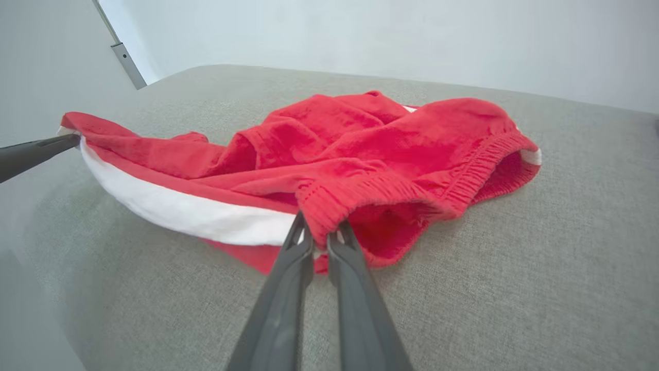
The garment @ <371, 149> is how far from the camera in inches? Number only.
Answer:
7.4
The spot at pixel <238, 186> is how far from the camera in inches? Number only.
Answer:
6.6
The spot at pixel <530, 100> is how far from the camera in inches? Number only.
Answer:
12.4
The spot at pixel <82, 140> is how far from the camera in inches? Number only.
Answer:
9.0
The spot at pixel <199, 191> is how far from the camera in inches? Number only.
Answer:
6.9
